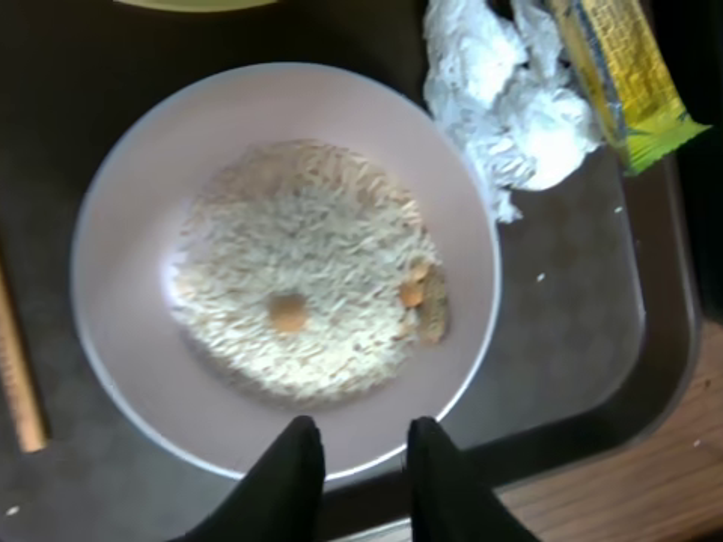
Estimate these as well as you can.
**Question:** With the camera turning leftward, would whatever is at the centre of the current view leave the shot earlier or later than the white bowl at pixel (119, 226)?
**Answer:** earlier

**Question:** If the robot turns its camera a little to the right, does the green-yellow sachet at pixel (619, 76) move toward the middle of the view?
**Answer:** yes

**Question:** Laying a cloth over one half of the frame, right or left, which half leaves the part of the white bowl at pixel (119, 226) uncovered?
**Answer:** right

